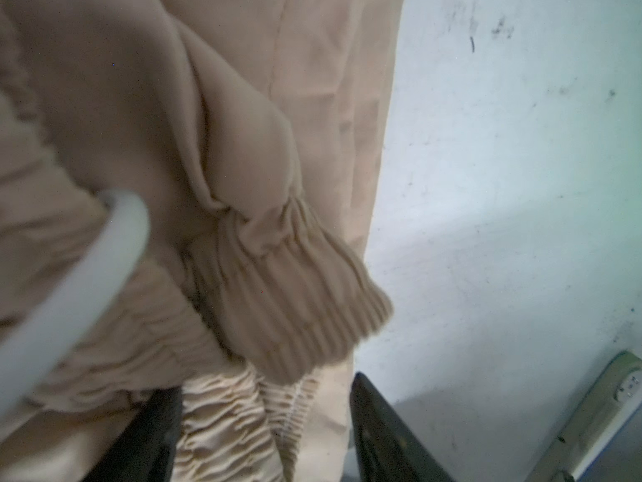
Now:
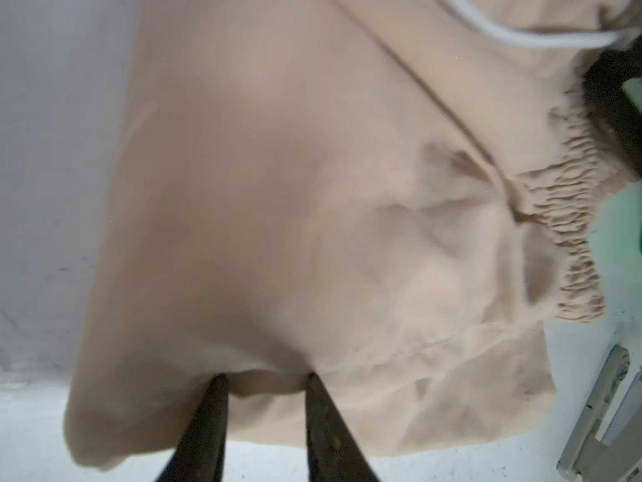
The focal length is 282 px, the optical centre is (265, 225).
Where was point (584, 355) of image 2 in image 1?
[534, 388]
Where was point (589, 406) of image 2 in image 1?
[561, 439]
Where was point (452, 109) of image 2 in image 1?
out of view
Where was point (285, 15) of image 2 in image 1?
out of view
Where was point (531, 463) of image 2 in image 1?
out of view
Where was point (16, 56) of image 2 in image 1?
out of view
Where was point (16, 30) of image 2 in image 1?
out of view
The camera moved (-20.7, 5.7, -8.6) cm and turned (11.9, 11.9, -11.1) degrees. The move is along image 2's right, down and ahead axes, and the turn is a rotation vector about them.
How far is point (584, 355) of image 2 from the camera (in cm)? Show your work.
Match in image 1: (534, 388)
Lens distortion: small, but non-square pixels can throw off triangulation
Depth by eye ≈ 28.9 cm
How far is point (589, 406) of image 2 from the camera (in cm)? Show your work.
Match in image 1: (561, 439)
Lens distortion: small, but non-square pixels can throw off triangulation
Depth by eye ≈ 31.0 cm
